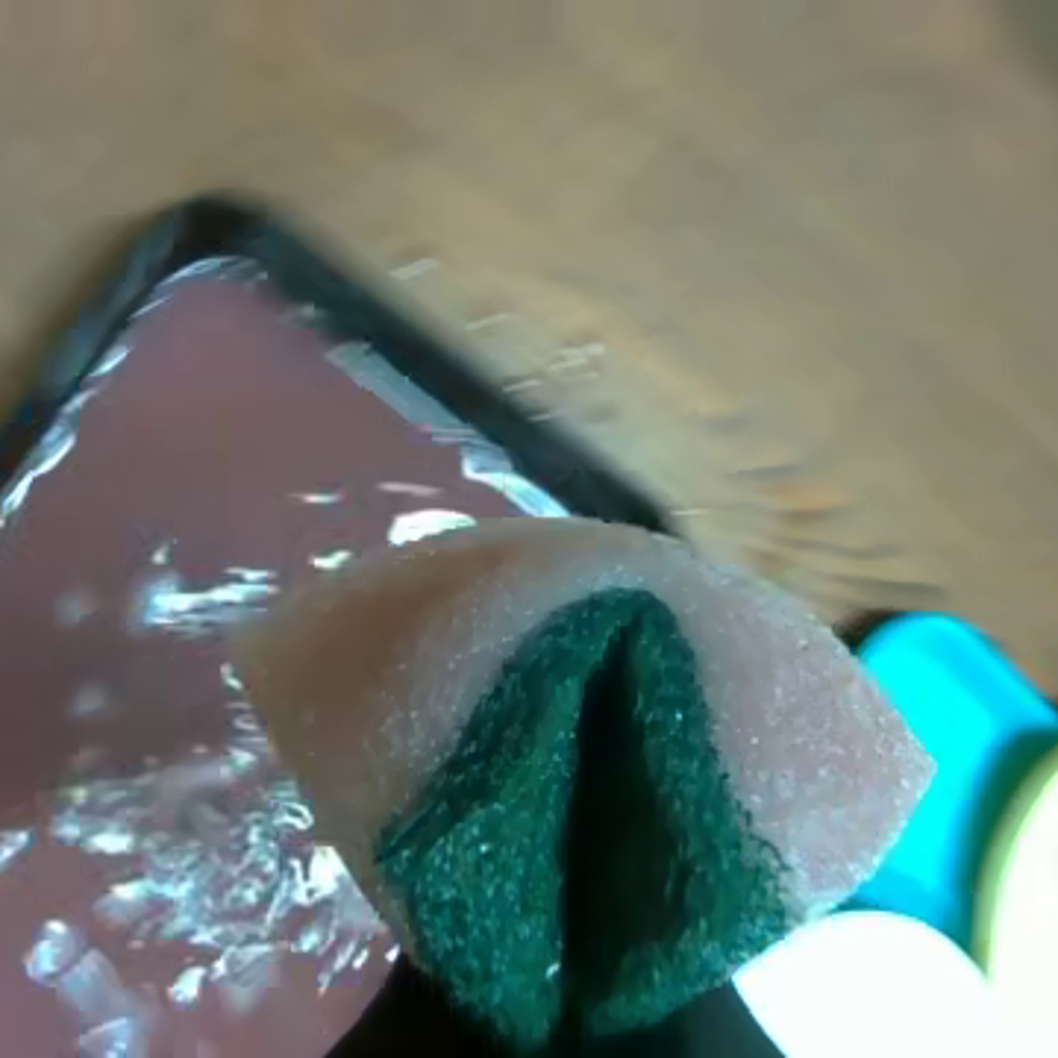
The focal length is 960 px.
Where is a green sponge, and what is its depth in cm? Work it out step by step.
Position in the image: (580, 868)
Endpoints: (400, 902), (720, 768)
Size in the image = sqrt((720 - 400)^2 + (902 - 768)^2) = 347 px
Real size: about 2.5 cm
Distance from the camera = focal length * real size / size in the image = 960 * 2.5 / 347 = 6.9 cm
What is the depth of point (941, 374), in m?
0.414
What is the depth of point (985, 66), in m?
0.431
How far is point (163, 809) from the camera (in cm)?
26.9
